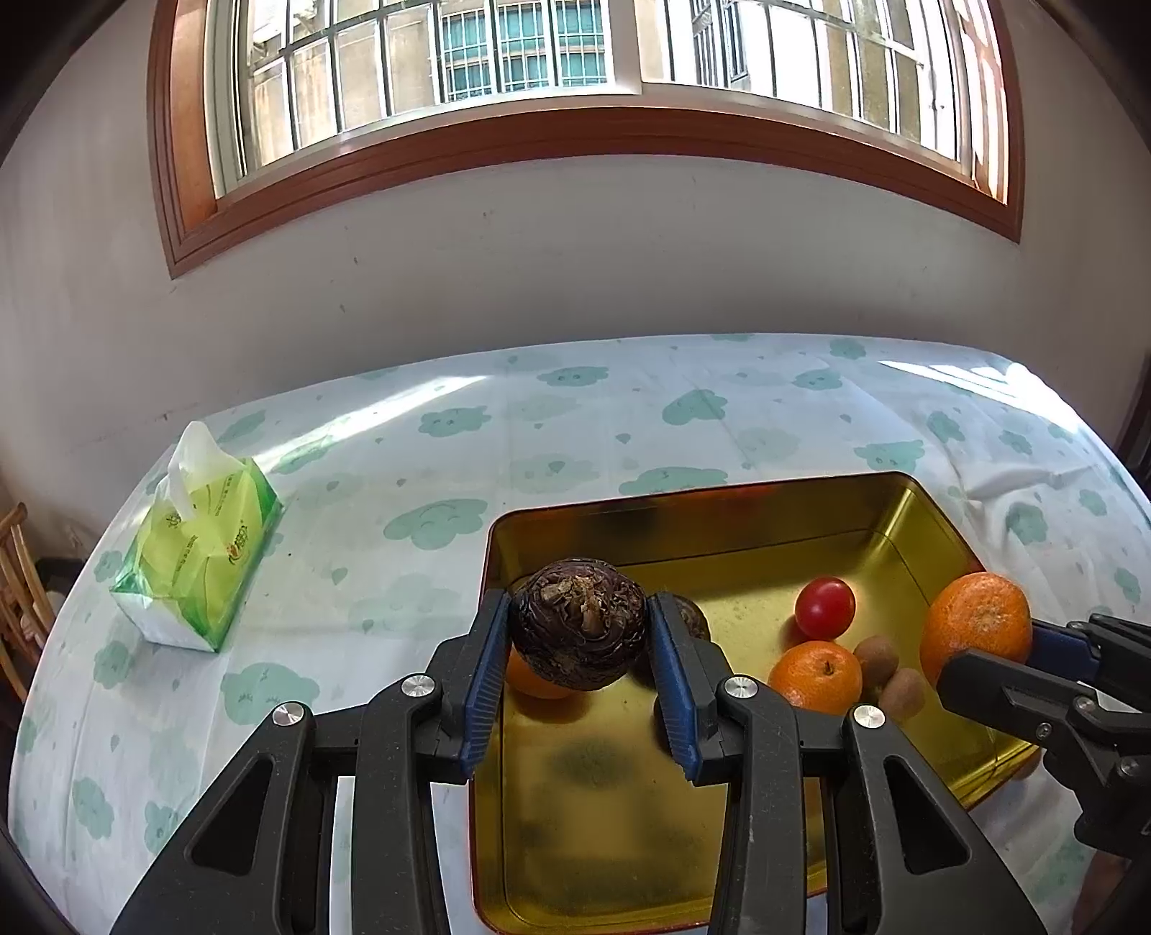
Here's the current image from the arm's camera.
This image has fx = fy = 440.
Using a camera frame where z increases straight out from the lens, is the z value of the red tomato at (825,605) smaller than that of the dark round fruit at (577,624)?
No
Scanning sideways across the image, starting from which edge, right or left, would the red tomato at (825,605) turn up sooner?
Right
If a person described the dark round fruit at (577,624) as being to the left of the red tomato at (825,605) here, did they get it right?
Yes
